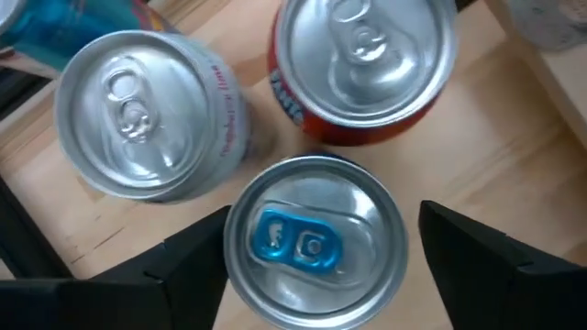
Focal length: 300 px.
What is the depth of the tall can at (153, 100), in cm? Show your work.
Real size ~ 5.2 cm
Edges: (142, 200), (161, 33)
Size in pixels = sqrt((161 - 142)**2 + (200 - 33)**2) = 168 px
Depth = focal length * real size / size in pixels = 300 * 5.2 / 168 = 9.3 cm
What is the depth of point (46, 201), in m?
0.220
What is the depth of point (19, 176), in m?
0.221
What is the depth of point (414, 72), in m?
0.081
